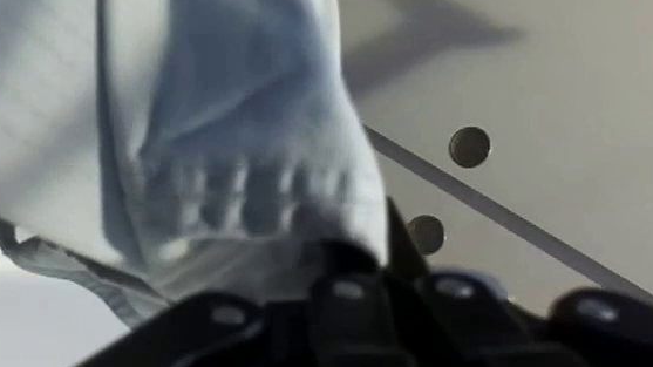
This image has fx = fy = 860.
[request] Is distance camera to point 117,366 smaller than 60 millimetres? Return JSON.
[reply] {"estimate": false}
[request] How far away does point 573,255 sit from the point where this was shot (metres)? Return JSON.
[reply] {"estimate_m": 1.218}
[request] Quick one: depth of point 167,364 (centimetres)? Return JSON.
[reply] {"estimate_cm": 10.8}
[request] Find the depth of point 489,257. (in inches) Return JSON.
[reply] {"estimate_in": 50.2}
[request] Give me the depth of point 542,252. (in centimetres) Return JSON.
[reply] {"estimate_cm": 123.8}
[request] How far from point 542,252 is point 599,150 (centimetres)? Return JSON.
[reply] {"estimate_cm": 15.7}
